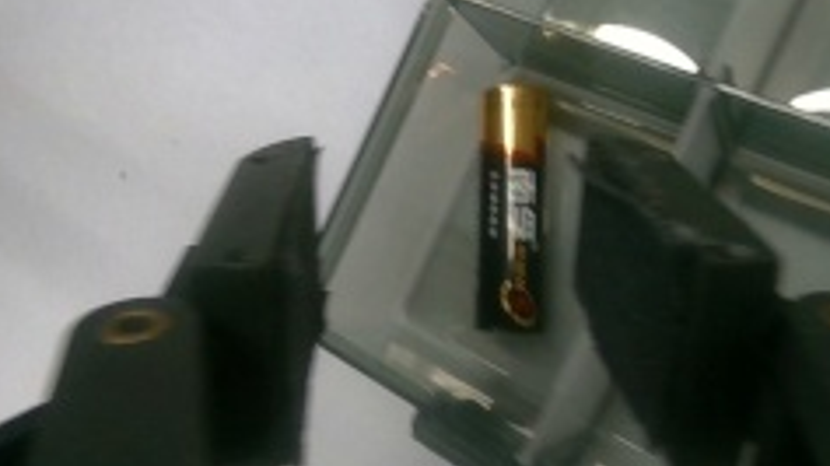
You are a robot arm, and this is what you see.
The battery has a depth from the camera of 0.15 metres.
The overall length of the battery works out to 0.05 metres.
